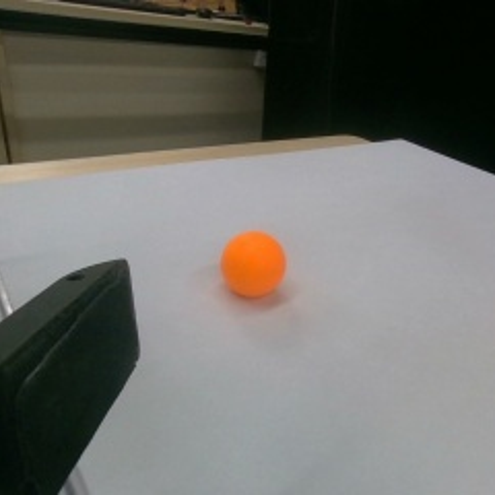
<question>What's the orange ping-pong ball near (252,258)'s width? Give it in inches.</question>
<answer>1.5in.</answer>
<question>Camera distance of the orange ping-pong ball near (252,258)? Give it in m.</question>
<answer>0.260m.</answer>
